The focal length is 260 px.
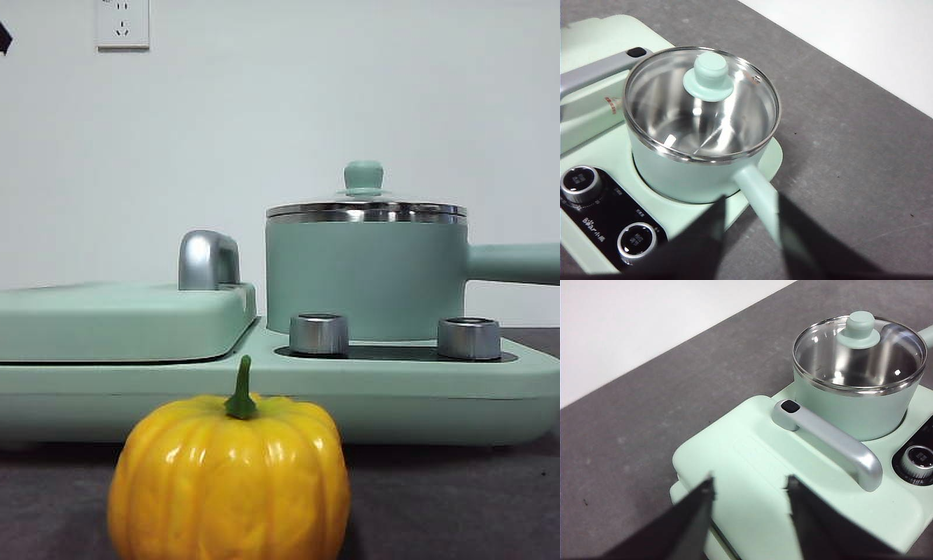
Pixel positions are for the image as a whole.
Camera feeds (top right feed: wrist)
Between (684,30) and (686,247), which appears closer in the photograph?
(686,247)

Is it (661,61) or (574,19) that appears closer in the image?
(661,61)

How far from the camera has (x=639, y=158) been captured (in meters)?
0.265

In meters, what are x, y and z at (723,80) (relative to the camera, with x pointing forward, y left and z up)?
(0.250, 0.026, 0.056)

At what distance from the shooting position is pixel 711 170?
0.238 metres

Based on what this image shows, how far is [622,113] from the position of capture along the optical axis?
1.064 feet

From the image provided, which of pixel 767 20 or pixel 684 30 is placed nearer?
pixel 684 30

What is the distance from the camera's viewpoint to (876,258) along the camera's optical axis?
362 millimetres

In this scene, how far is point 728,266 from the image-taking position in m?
0.313

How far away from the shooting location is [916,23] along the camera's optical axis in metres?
0.529

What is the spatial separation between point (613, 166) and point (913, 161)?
507mm

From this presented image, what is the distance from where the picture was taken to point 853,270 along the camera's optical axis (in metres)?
0.066

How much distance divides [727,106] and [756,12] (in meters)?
0.554

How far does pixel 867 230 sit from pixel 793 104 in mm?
259

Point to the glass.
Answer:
[703, 111]

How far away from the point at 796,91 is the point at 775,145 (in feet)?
0.722

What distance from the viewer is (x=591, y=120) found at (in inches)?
11.61

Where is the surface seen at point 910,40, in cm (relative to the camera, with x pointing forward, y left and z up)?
(55.0, -33.2, 20.7)
